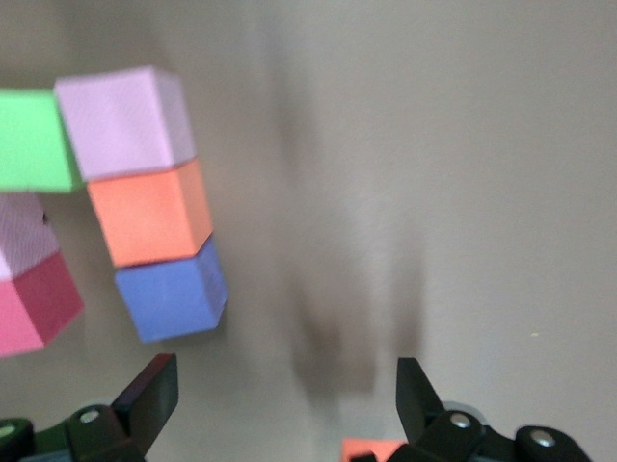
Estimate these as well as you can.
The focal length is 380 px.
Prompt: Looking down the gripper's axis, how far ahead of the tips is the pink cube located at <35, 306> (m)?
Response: 0.111 meters

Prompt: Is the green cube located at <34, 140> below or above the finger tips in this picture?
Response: above

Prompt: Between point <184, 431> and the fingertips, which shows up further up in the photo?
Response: the fingertips

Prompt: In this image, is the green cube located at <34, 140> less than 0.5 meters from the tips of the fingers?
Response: yes

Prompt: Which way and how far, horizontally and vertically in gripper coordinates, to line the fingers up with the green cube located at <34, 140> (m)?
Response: 0.162 meters left, then 0.115 meters up

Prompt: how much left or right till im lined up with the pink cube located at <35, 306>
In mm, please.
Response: 195 millimeters left

